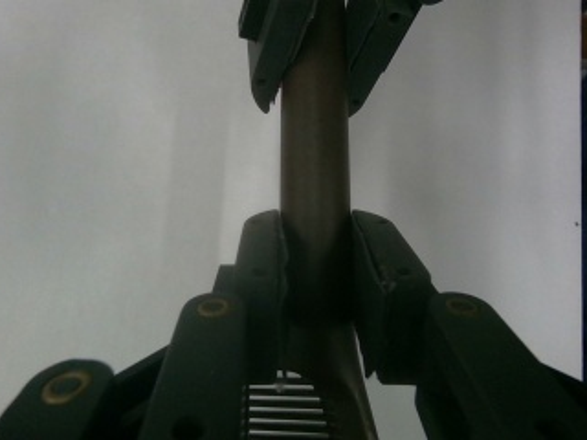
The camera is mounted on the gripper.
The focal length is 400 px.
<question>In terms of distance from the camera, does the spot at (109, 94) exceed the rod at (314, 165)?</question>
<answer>Yes</answer>
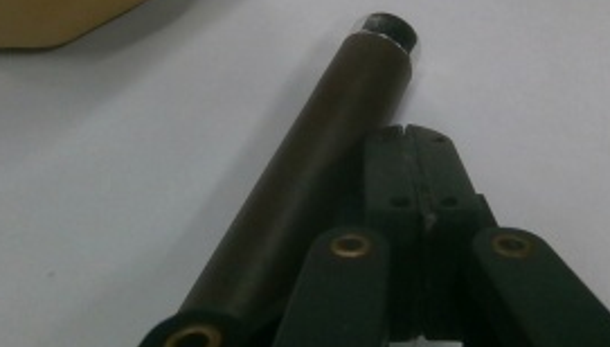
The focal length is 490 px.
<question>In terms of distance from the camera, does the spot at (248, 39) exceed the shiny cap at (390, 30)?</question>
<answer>Yes</answer>
